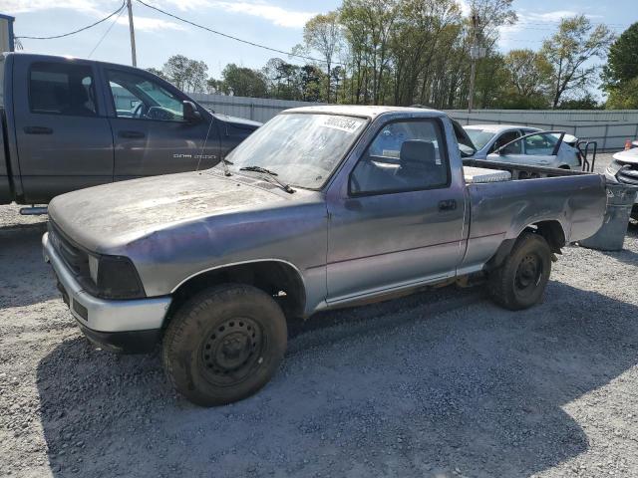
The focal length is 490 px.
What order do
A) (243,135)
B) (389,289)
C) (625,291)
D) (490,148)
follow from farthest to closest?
(490,148)
(243,135)
(625,291)
(389,289)

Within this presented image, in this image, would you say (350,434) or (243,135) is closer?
(350,434)

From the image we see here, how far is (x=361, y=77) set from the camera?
50188 millimetres

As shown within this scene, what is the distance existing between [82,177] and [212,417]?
13.0ft

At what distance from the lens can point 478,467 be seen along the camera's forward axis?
2678mm

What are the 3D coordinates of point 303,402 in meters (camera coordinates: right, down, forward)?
(-0.10, 1.06, 3.16)

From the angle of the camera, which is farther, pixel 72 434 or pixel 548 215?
pixel 548 215

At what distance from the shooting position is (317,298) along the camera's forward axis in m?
3.31

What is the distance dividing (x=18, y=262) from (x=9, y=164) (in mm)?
1083

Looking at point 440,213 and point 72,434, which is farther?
point 440,213

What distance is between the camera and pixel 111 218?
292 centimetres

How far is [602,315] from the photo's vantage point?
4.87 metres

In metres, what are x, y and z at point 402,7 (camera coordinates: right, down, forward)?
(7.57, -21.08, 44.59)

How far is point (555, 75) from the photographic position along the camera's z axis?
56.8m

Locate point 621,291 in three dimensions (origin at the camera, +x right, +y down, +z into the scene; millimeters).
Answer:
(3432, 594, 5562)

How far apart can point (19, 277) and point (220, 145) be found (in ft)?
9.32

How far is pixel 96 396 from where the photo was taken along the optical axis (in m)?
3.11

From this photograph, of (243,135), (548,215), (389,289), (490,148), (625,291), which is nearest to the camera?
(389,289)

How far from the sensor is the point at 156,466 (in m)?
2.56

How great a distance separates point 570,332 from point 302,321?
8.00 ft

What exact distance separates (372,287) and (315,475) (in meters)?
1.42

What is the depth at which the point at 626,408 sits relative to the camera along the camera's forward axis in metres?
3.32

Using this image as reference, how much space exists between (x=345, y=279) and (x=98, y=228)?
1.60m
